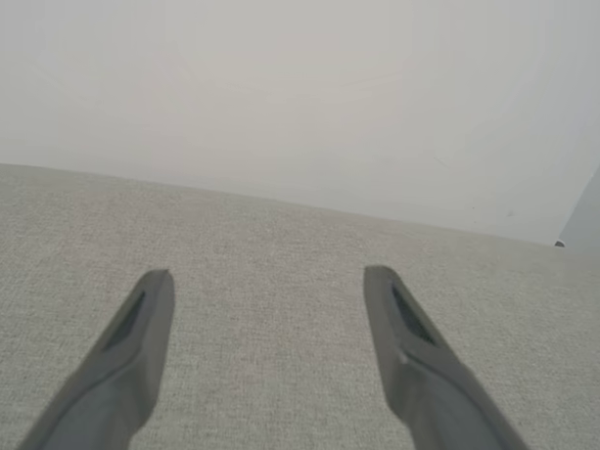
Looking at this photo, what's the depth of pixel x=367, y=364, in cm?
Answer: It's roughly 28.1 centimetres from the lens.
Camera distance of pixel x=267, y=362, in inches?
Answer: That's 10.6 inches.
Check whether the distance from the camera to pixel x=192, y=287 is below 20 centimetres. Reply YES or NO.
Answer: NO
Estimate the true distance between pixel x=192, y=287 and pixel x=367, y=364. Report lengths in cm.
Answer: Straight line: 12.0 centimetres.
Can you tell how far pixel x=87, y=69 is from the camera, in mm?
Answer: 566 millimetres from the camera.
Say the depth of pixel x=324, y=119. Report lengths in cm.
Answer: Roughly 62.8 centimetres.
